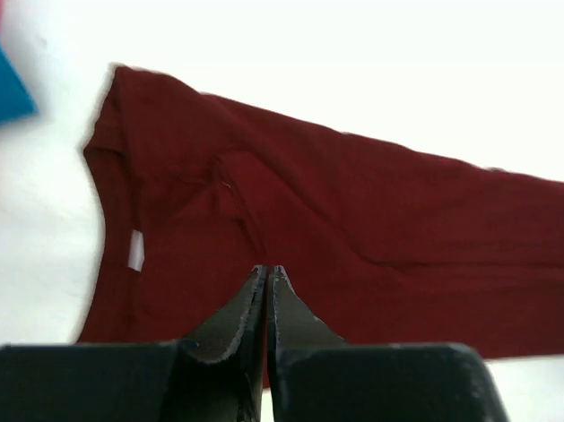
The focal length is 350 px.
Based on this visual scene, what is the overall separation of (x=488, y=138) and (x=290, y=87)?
24.0 centimetres

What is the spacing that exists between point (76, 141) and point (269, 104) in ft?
0.516

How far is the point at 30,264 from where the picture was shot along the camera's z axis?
0.848ft

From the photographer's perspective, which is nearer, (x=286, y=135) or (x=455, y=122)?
(x=286, y=135)

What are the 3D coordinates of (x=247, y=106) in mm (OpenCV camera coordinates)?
(-30, -91, 305)

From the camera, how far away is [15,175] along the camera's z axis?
0.838ft

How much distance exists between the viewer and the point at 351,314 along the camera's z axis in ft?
1.079

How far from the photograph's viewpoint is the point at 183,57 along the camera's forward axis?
0.290 meters

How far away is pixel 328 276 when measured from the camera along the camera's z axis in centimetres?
32.3

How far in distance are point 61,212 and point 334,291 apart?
235 mm

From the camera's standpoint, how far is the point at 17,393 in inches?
1.21

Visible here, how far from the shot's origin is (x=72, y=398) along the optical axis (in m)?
0.031

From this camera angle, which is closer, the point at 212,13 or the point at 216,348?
the point at 216,348

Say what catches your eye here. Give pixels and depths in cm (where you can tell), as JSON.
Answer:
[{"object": "teal blue cloth t-shirt", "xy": [8, 85]}, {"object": "dark maroon short-sleeved cloth t-shirt", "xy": [355, 219], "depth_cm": 32.9}]

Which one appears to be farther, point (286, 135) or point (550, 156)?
point (550, 156)

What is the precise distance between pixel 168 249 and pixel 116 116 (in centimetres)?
11.2

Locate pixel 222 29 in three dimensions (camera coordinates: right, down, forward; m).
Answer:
(-0.051, -0.156, 0.299)

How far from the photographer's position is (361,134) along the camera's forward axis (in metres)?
0.339
